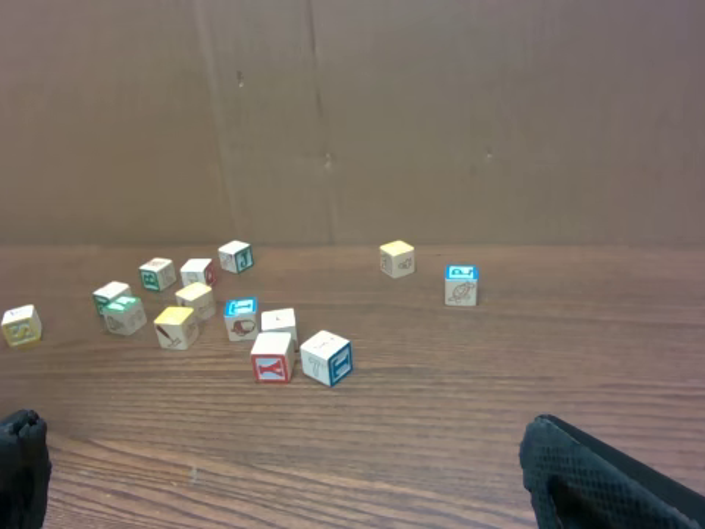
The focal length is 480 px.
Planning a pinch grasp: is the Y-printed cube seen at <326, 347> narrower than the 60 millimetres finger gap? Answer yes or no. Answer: Yes.
